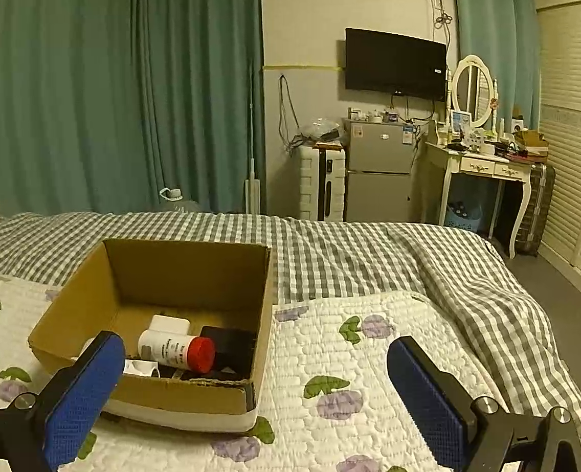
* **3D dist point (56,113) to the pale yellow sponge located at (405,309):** can't see any pale yellow sponge
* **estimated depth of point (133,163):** 2040 millimeters
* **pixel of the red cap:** (201,355)
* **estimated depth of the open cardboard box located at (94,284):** 334 millimeters
